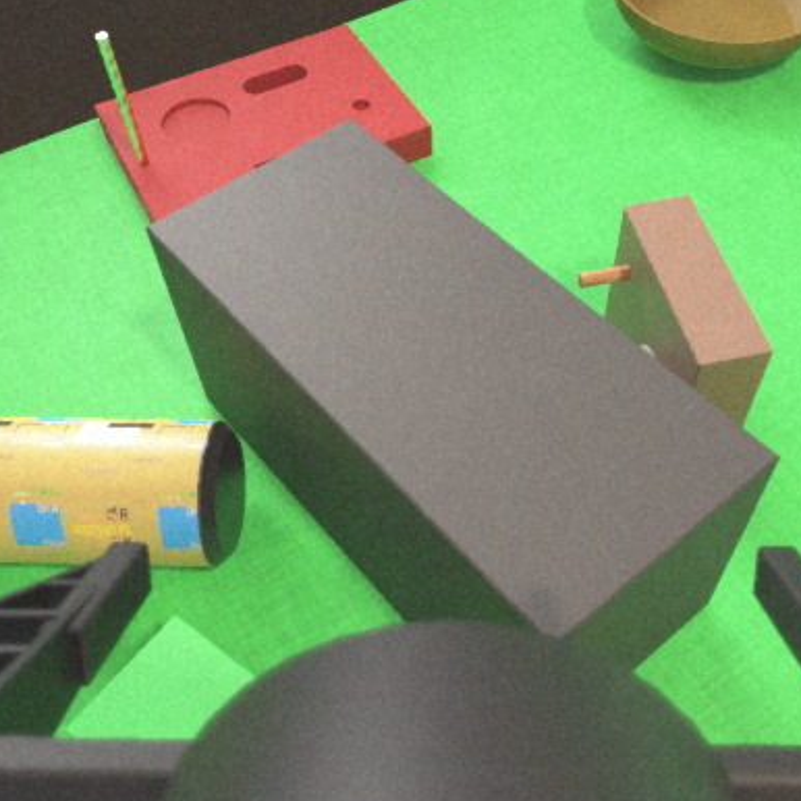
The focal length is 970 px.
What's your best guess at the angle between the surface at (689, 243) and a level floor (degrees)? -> 0 degrees
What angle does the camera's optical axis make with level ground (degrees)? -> 53 degrees
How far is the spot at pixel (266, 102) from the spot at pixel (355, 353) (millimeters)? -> 254 millimeters
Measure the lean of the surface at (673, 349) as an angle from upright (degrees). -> 0 degrees
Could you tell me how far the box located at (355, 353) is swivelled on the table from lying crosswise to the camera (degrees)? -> 51 degrees
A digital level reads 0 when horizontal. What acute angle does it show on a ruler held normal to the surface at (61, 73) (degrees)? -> 0 degrees
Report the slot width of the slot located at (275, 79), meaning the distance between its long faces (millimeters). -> 15 millimeters
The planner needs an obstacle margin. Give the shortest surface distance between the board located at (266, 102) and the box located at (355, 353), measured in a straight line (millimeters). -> 74 millimeters
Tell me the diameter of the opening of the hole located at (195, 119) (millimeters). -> 35 millimeters
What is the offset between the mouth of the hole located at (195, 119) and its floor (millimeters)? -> 4 millimeters
